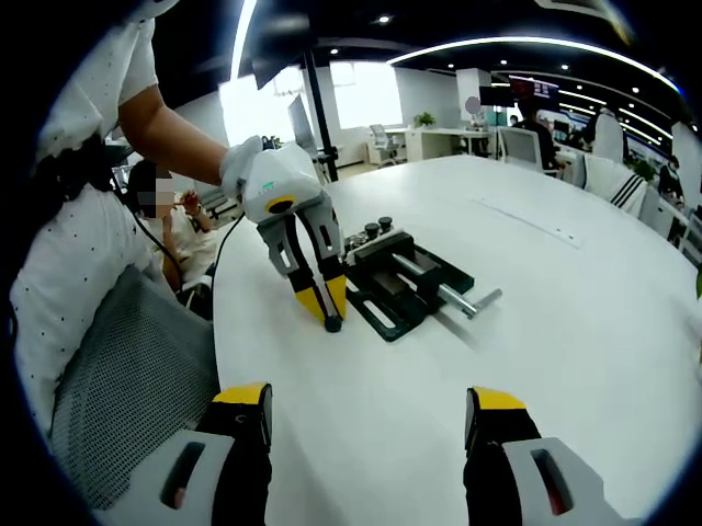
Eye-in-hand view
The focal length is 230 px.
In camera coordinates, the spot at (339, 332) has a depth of 249 mm.
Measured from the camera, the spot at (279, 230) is 233 mm away.
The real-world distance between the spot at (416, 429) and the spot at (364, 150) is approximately 4949 mm.
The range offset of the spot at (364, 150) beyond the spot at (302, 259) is 4032 mm.
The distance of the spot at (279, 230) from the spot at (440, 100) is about 5949 mm.
